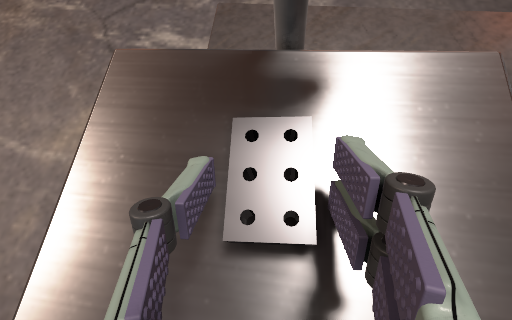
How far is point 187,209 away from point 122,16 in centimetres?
174.5

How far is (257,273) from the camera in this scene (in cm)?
15.4

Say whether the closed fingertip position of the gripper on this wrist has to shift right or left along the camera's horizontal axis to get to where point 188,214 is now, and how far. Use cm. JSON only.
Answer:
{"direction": "left", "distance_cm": 3.5}

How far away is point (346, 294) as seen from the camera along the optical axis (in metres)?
0.146

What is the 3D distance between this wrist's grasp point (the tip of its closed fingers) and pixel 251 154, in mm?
32

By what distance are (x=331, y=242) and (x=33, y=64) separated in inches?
71.48

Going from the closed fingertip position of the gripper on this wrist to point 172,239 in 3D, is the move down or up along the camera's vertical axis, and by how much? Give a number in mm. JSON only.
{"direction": "down", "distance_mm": 18}

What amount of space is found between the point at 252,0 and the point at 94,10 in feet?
3.008

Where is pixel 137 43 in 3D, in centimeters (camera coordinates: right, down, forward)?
(-63.7, -62.6, 137.5)

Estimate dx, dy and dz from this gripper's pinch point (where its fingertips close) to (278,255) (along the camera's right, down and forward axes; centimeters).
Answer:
(0.6, 4.5, 2.7)

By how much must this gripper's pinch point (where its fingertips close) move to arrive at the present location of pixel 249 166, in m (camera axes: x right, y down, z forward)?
(-0.012, -0.009, 0.023)

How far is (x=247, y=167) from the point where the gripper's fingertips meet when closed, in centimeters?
2.8

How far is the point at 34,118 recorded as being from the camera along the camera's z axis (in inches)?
49.03

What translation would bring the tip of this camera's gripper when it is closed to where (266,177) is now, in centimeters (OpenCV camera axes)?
(-0.2, -0.3, 1.9)

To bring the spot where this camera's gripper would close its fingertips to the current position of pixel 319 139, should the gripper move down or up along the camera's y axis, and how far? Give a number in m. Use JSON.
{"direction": "up", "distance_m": 0.028}

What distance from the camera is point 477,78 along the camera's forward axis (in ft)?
0.603

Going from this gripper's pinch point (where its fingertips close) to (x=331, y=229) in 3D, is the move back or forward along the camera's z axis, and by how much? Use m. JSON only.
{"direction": "forward", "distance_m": 0.029}

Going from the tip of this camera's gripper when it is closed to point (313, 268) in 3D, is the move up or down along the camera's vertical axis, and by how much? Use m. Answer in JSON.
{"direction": "down", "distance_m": 0.051}

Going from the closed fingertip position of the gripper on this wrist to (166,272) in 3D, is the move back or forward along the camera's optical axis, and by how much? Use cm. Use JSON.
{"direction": "back", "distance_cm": 4.3}

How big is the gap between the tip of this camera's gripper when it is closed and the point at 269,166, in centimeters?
2.3
